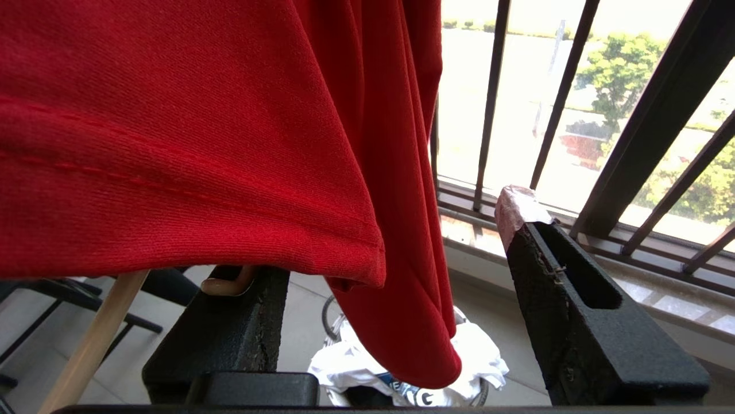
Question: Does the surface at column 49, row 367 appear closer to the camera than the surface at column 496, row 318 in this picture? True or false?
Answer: false

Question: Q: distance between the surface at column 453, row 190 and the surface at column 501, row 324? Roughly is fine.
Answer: 0.46m

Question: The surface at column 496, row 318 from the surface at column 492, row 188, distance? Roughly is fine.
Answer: 0.44m

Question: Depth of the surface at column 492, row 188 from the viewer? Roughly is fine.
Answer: 1.07m

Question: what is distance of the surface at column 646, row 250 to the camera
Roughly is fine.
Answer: 0.91m

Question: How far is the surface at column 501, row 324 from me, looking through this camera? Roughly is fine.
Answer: 1.19m

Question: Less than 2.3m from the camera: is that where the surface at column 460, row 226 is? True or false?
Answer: true

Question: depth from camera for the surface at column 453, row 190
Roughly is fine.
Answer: 1.14m

